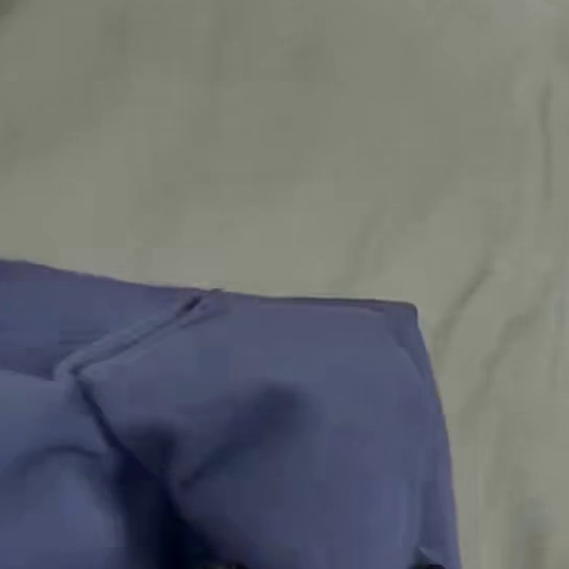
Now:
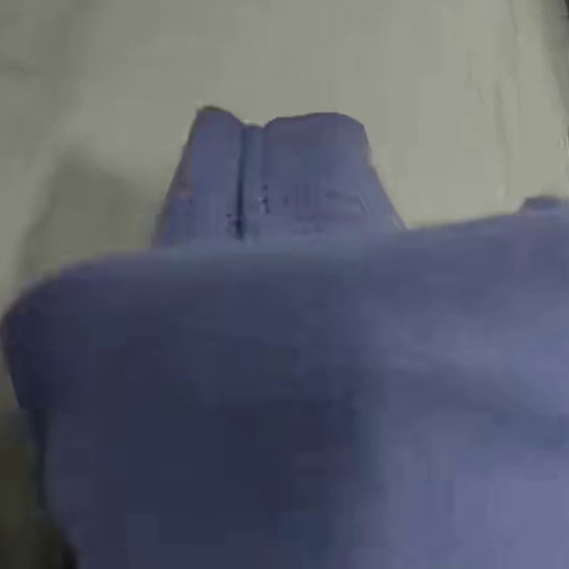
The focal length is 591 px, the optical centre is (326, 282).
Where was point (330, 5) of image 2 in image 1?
[226, 86]
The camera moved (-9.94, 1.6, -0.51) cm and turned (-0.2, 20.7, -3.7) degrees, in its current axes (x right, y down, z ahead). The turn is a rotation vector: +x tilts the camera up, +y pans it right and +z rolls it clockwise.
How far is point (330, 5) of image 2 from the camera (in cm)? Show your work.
Match in image 1: (226, 86)
Lens distortion: too large to triangulate
Depth ≈ 17.9 cm
